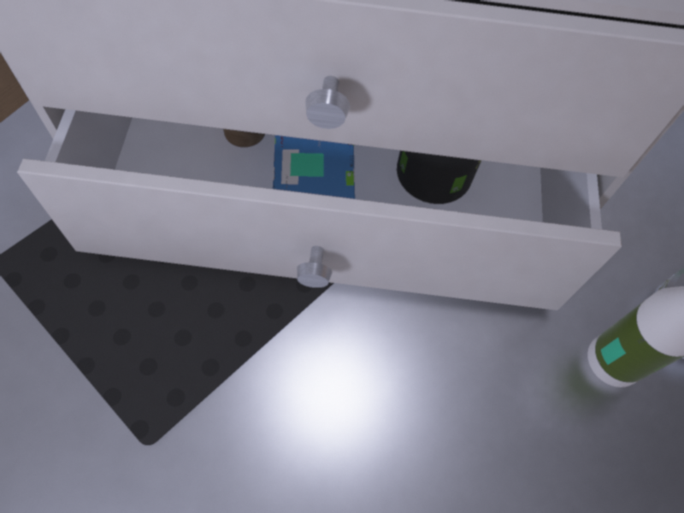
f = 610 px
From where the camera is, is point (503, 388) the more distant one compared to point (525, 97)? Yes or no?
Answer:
Yes.
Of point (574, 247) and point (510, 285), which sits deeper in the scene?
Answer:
point (510, 285)
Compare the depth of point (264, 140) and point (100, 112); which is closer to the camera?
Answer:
point (100, 112)
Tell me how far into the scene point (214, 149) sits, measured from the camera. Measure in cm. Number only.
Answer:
58.7
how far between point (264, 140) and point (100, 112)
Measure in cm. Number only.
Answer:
18.8
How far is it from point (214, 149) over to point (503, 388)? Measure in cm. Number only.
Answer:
34.6
